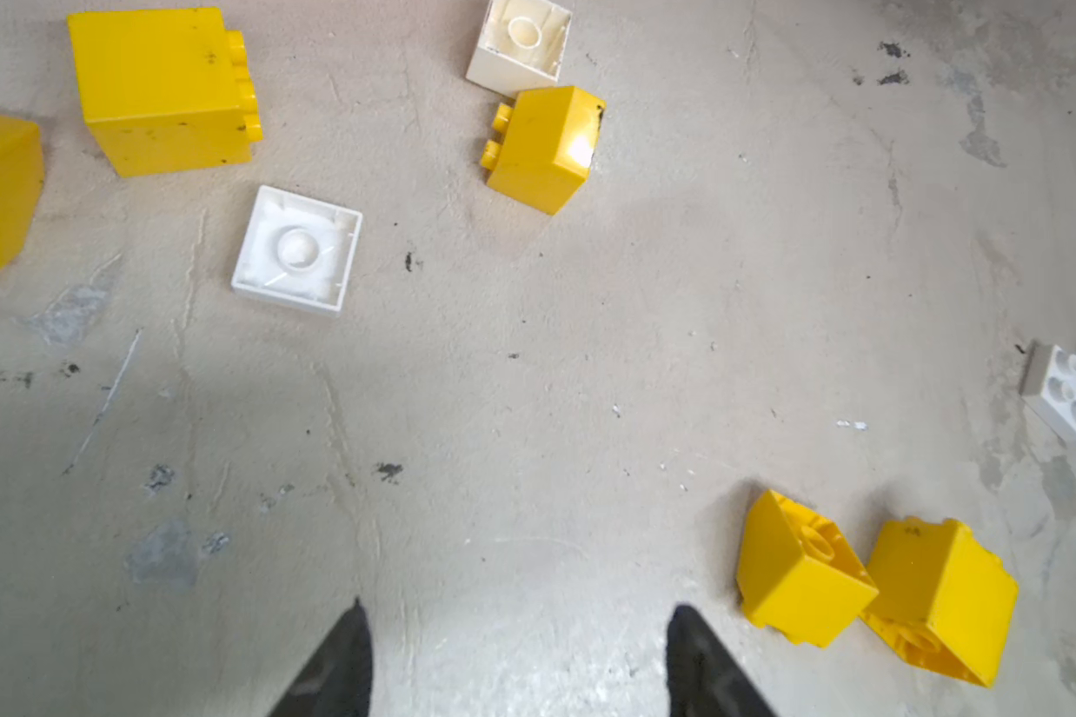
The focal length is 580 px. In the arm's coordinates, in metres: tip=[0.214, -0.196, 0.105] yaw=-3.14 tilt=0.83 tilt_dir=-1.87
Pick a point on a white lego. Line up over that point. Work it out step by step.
White lego: pixel (304, 234)
Spot straight below the gripper: (418, 572)
Gap right in the image ≈ -0.042 m
Gap up in the image ≈ 0.094 m
Image right, in the arm's axes = (cos(yaw), sin(yaw)) = (cos(-3.14), sin(-3.14)) = (-1.000, -0.002)
Image up, in the arm's axes = (-sin(yaw), cos(yaw)) = (0.002, -1.000)
Move = gap right × image right + gap up × image up = -0.042 × (-1.000, -0.002) + 0.094 × (0.002, -1.000) = (0.042, -0.094) m
Target = tip + move = (0.214, -0.196) + (0.042, -0.094) = (0.256, -0.290) m
Distance to move = √(0.042² + (-0.094)²) = 0.103 m
Lined up before moving (within 0.02 m)? 0.103 ≥ 0.02, so no
